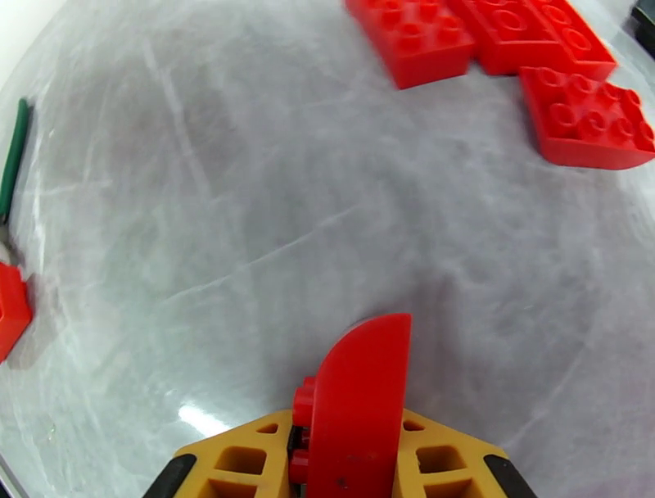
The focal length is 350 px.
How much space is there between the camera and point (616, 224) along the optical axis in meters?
0.098

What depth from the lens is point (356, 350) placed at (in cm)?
6.6

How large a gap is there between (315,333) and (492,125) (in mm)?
96

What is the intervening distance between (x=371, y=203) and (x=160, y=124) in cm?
9.7

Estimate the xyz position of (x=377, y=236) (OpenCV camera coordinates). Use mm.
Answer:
(13, -5, 108)

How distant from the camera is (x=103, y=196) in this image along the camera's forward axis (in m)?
0.125

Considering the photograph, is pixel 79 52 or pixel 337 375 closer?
pixel 337 375

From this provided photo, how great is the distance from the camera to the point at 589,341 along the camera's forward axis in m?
0.091

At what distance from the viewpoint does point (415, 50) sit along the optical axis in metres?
0.100

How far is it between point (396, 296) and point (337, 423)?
49 millimetres

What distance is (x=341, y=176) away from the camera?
113 millimetres

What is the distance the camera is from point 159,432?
101mm

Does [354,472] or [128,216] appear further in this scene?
[128,216]

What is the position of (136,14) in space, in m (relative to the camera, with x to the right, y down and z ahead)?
(-0.136, -0.161, 0.158)

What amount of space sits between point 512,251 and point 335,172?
64 millimetres

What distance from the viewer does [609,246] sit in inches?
3.81

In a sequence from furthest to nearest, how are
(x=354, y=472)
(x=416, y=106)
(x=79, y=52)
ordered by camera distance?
(x=79, y=52) > (x=416, y=106) > (x=354, y=472)

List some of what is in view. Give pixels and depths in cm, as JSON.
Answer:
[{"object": "rounded red lego", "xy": [359, 401], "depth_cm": 6.4}]
